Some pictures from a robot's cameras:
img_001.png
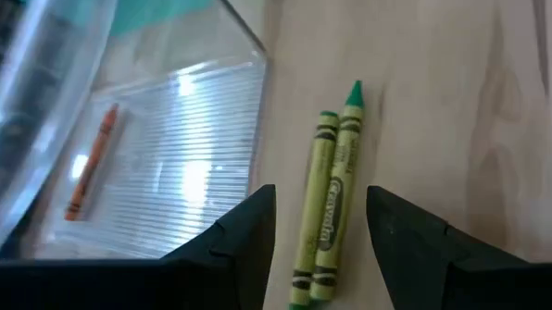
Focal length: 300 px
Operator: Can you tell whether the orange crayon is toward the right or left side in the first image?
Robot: left
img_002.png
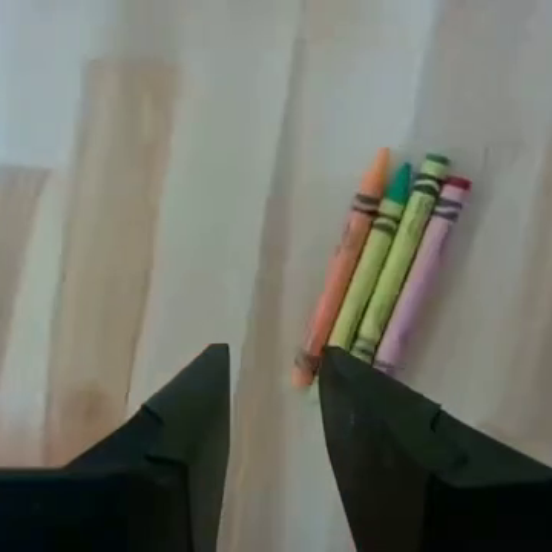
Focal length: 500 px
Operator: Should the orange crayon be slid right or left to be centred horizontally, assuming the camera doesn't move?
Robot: left
